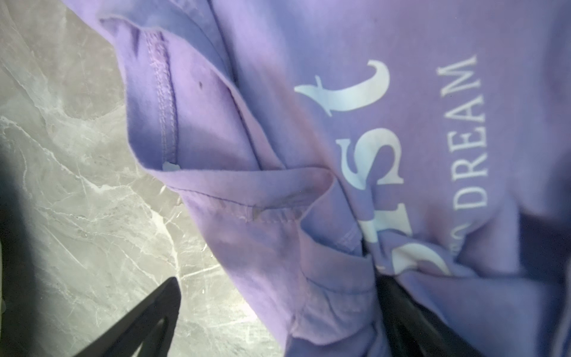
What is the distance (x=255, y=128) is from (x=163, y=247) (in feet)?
0.398

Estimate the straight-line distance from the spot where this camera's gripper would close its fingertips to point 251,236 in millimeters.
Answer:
25

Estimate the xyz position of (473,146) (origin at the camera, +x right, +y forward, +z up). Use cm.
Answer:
(7.5, 7.7, 0.9)

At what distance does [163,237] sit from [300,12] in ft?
0.531

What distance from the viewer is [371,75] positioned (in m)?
0.086

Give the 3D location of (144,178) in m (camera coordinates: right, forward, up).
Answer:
(-0.102, 0.152, -0.004)

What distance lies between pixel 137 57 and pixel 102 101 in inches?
3.39

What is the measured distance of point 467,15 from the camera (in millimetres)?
76

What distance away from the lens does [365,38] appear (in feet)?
0.279

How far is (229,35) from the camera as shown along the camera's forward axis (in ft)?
0.317

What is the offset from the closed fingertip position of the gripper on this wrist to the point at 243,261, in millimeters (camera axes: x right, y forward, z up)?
(-18, 10, 7)

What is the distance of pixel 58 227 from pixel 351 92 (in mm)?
280

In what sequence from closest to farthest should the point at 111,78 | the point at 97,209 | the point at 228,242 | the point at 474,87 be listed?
the point at 474,87, the point at 228,242, the point at 111,78, the point at 97,209

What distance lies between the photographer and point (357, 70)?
0.087m

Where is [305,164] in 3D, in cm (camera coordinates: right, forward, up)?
(1.2, 9.3, 0.4)

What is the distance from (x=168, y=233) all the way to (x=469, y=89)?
18.7cm

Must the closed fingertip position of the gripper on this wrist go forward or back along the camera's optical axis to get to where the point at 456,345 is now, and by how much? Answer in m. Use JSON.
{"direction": "back", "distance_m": 0.036}

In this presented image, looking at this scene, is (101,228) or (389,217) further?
(101,228)

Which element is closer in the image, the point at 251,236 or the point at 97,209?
the point at 251,236

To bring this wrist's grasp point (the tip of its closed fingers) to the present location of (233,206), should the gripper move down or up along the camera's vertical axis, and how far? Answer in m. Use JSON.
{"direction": "up", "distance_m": 0.035}

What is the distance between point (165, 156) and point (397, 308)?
0.127 m

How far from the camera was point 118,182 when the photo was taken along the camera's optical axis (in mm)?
162

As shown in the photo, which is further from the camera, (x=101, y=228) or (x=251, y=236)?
(x=101, y=228)

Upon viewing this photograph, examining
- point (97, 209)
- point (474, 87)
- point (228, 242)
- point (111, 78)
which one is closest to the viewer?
point (474, 87)

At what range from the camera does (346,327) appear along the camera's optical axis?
0.267 ft

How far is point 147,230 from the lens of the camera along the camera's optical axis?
0.157 m

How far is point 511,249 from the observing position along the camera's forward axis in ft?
0.239
